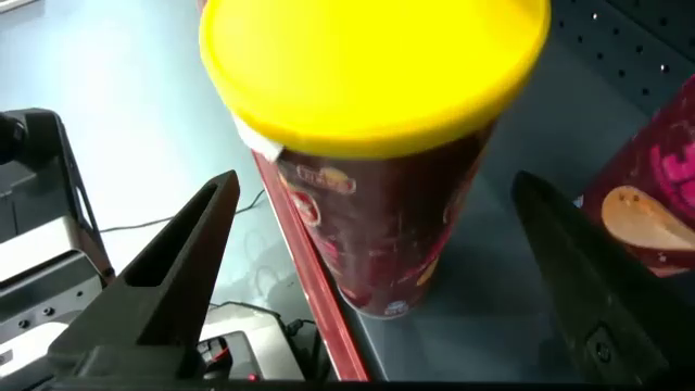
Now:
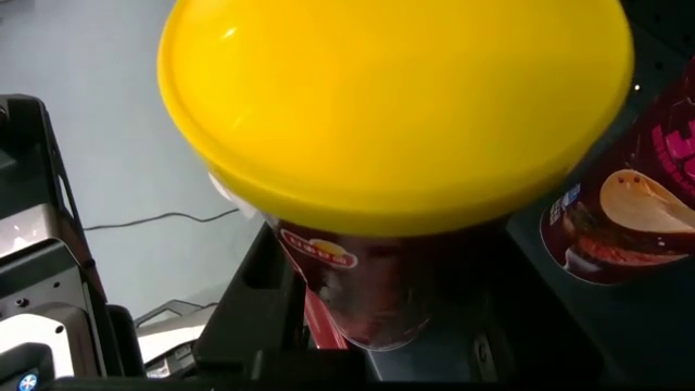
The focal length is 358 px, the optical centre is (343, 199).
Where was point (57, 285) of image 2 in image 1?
[80, 294]
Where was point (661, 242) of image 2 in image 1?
[663, 257]
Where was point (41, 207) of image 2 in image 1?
[62, 220]
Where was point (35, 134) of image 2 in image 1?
[52, 147]
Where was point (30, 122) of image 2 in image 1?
[48, 135]
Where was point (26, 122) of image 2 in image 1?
[44, 135]
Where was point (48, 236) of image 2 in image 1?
[69, 247]
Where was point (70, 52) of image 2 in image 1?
[80, 57]
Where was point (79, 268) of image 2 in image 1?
[100, 277]
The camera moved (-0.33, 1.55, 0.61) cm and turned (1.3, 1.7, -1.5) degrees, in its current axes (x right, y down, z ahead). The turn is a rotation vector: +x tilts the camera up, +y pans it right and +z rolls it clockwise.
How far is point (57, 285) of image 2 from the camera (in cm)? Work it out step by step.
In image 1: (80, 294)
Lens distortion: small
Corrected for the turn = (80, 294) rotated by (-1.3, -1.7, 1.5) degrees = (59, 298)
Shift in y = 298 - 285 = 13 px
Pixels from centre = 298 - 199 = 99 px
Depth = (focal length × move down - pixels from centre × move ahead) / shift = (358 × 1.55 - 99 × 0.61) / 13 = (554.9 - 60.39) / 13 = 494.51 / 13 = 38.0 cm
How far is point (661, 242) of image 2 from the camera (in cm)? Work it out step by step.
In image 1: (663, 257)
Lens distortion: small
Corrected for the turn = (663, 257) rotated by (-1.3, -1.7, 1.5) degrees = (644, 272)
Shift in y = 272 - 242 = 30 px
Pixels from centre = 272 - 199 = 73 px
Depth = (focal length × move down - pixels from centre × move ahead) / shift = (358 × 1.55 - 73 × 0.61) / 30 = (554.9 - 44.53) / 30 = 510.37 / 30 = 17.0 cm
